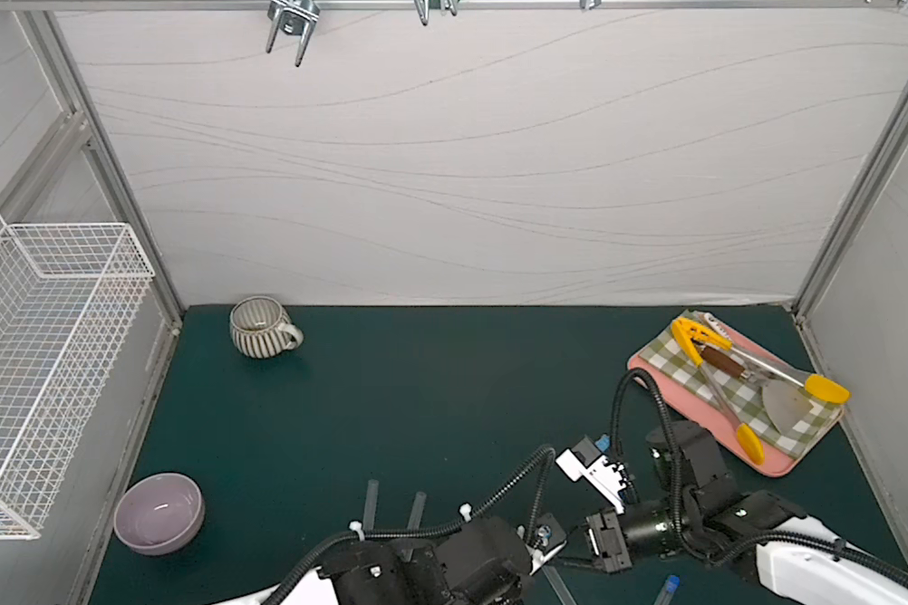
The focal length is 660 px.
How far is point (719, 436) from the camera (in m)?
1.039
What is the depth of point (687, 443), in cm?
65.5
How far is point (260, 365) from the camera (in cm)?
114.5
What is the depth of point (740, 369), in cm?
111.9
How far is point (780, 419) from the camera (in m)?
1.074
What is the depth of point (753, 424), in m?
1.062
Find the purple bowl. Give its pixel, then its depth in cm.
(162, 513), 93.8 cm
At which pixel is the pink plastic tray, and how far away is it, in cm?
(757, 345), 117.2 cm
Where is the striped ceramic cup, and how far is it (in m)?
(259, 323), 1.196 m
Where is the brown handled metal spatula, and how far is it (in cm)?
(787, 405), 108.9 cm
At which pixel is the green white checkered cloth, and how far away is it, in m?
(769, 403), 1.076 m
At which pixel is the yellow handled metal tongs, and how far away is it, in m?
(696, 338), 1.164 m
